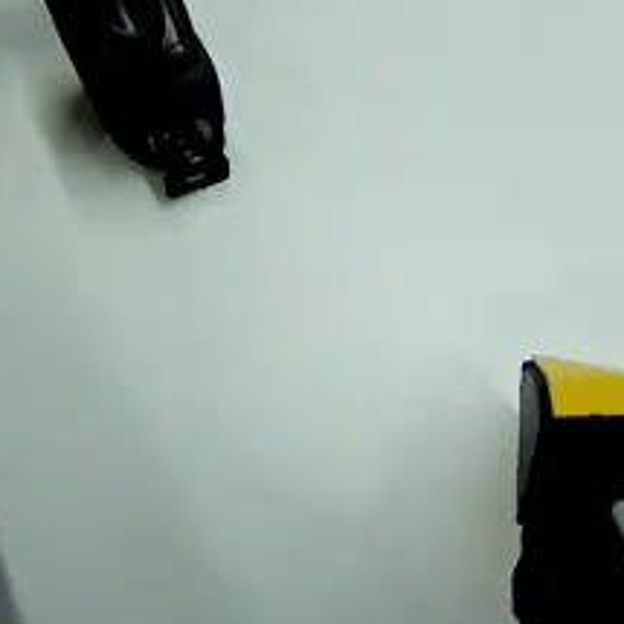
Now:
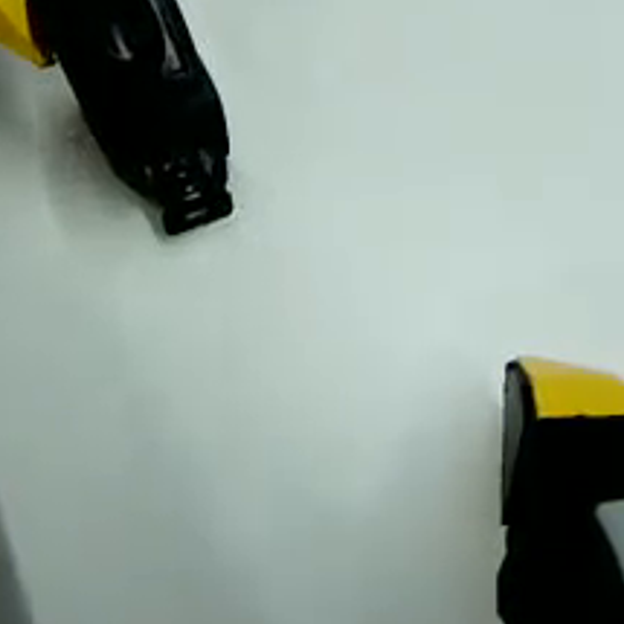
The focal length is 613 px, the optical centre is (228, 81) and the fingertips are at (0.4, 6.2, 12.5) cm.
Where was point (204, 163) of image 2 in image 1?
[203, 131]
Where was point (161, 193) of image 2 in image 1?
[161, 158]
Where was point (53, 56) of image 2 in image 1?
[56, 35]
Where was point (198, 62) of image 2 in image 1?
[195, 37]
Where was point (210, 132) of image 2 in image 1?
[207, 103]
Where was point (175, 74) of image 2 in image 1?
[174, 47]
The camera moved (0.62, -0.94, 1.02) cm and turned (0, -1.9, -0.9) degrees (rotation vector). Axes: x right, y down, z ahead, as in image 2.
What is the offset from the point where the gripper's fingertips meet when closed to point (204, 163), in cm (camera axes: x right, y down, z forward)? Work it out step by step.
Same point in image 1: (203, 131)
Lens distortion: small
Corrected for the turn = (203, 131) rotated by (0, 1.9, 0.9) degrees = (223, 131)
Disparity in y = 131 - 163 = -32 px
Pixels from centre = 131 - 81 = 50 px
Depth = (focal length * move down - pixels from centre * move ahead) / disparity = (613 * (-0.94) - 50 * 1.02) / (-32) = (-576.22 - 51) / (-32) = -627.22 / (-32) = 19.6 cm
Right of the camera = (x - centre x) * depth / focal length = (204 - 228) * 19.6 / 613 = -0.8 cm
Down from the camera = (y - centre y) * depth / focal length = (163 - 81) * 19.6 / 613 = 2.6 cm
Offset = (right, down, depth) - fingertips = (-0.8, 2.6, 19.6) - (0.4, 6.2, 12.5) = (-1.2, -3.6, 7.1) cm
Is that point where the fingertips would close? no
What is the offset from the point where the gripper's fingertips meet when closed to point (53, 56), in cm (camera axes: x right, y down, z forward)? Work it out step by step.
Same point in image 1: (56, 35)
Lens distortion: small
Corrected for the turn = (56, 35) rotated by (0, 1.9, 0.9) degrees = (78, 33)
Disparity in x = 78 - 53 = 25 px
Pixels from centre = 78 - 228 = -150 px
Depth = (focal length * move right - pixels from centre * move ahead) / disparity = (613 * 0.62 - (-150) * 1.02) / 25 = (380.06 - (-153)) / 25 = 533.06 / 25 = 21.3 cm
Right of the camera = (x - centre x) * depth / focal length = (53 - 228) * 21.3 / 613 = -6.1 cm
Down from the camera = (y - centre y) * depth / focal length = (56 - 81) * 21.3 / 613 = -0.9 cm
Offset = (right, down, depth) - fingertips = (-6.1, -0.9, 21.3) - (0.4, 6.2, 12.5) = (-6.5, -7.1, 8.8) cm
Is that point where the fingertips would close? no
